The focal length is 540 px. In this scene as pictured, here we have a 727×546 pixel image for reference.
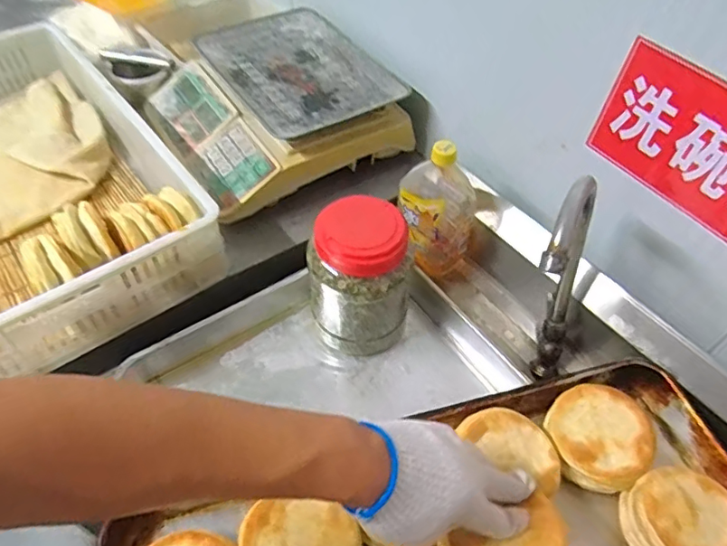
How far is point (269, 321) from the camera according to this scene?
0.755 meters

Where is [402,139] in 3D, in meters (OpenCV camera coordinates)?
(0.067, -0.226, 0.919)

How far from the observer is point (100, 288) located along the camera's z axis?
0.632 m

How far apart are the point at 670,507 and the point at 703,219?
0.309 meters

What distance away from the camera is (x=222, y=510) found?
541 mm

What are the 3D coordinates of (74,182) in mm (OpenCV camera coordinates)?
(-451, -142, 845)

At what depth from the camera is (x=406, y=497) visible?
373 mm

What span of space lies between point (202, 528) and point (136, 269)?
304mm

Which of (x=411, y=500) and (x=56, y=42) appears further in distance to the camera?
(x=56, y=42)

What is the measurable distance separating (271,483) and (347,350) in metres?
0.374

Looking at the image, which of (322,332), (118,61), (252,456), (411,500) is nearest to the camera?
(252,456)

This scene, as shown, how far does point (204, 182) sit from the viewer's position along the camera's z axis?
2.778ft

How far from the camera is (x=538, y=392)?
1.996 ft

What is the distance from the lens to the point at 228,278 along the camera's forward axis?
765 millimetres

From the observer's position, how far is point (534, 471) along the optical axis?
21.26 inches

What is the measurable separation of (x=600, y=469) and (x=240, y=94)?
2.493 ft

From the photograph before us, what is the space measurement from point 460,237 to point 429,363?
0.189 m

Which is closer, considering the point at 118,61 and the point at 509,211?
the point at 509,211

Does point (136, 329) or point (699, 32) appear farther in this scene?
point (699, 32)

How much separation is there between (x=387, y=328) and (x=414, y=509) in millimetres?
343

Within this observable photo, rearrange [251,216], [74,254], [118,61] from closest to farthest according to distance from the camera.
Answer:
1. [74,254]
2. [251,216]
3. [118,61]

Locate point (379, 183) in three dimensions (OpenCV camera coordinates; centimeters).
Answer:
(2.8, -16.2, 97.1)

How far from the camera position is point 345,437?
14.44 inches
